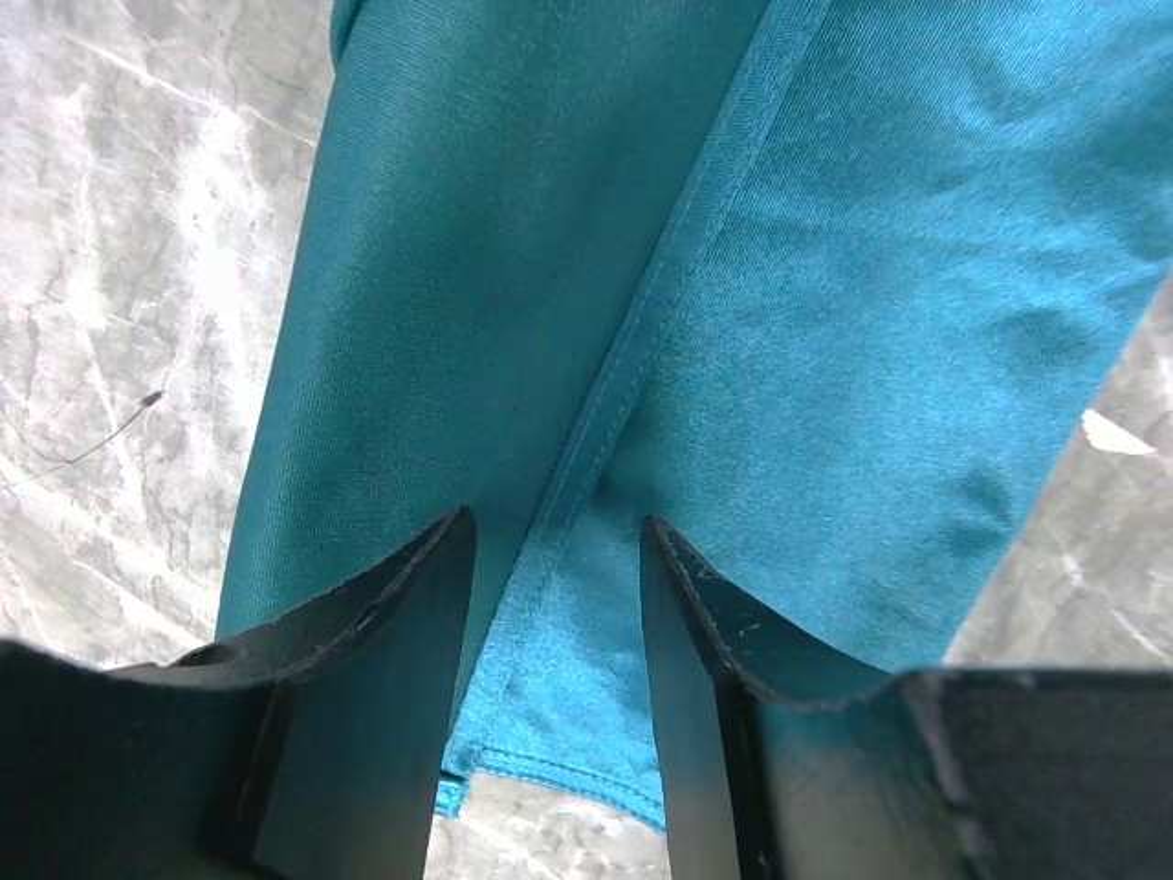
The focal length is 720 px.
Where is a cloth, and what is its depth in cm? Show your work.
Pixel: (779, 275)
Edges: (263, 412), (1078, 412)
Apparent size = 1078 - 263 = 815 px
True size ≈ 17.7 cm
Distance = focal length · true size / apparent size = 720 · 17.7 / 815 = 15.6 cm
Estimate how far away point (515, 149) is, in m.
0.13
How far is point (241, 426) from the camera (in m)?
0.15
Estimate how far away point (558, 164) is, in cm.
13.1
